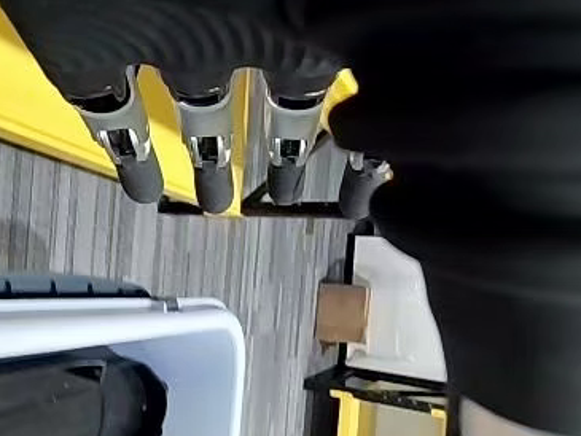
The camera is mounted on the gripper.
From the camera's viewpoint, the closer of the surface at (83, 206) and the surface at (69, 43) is the surface at (69, 43).
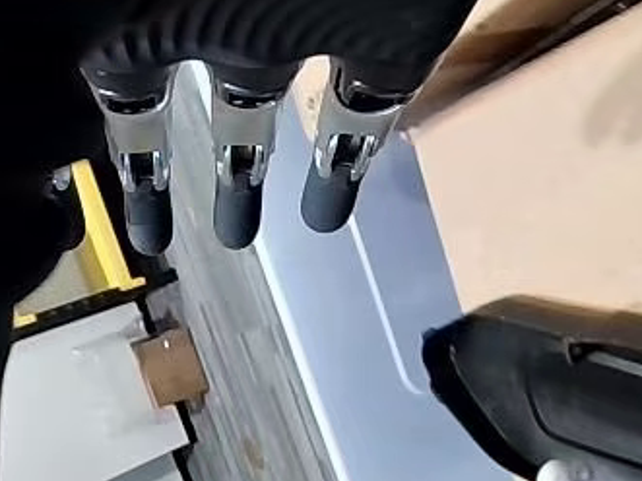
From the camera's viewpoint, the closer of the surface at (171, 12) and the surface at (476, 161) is the surface at (171, 12).
